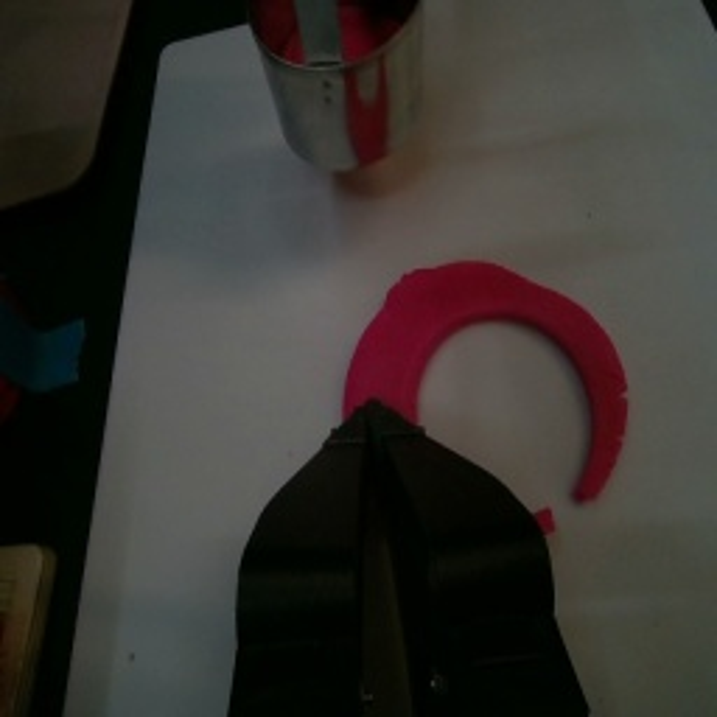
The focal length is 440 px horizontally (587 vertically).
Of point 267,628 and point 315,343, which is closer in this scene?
point 267,628

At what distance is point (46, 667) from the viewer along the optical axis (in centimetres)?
14.5

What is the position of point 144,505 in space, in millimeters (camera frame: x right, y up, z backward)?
(-78, -38, -156)

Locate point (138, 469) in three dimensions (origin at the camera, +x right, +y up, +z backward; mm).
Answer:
(-82, -29, -161)

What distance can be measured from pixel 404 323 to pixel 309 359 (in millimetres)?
37

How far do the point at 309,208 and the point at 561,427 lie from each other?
118 millimetres

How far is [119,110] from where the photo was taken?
23.9 centimetres

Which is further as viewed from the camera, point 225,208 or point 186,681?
point 225,208

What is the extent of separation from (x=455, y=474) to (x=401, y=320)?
71 millimetres

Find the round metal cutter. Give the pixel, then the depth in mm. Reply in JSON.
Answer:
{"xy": [343, 102], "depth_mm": 138}

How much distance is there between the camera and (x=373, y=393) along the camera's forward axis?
0.150 metres

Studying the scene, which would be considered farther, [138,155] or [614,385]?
[138,155]

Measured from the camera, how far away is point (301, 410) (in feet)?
0.518

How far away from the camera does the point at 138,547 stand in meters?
0.151

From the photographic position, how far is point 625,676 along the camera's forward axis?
118mm

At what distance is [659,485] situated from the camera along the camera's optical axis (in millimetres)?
132

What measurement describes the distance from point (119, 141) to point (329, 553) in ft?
0.751

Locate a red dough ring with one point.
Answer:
(508, 331)

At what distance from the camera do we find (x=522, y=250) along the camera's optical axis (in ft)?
0.539
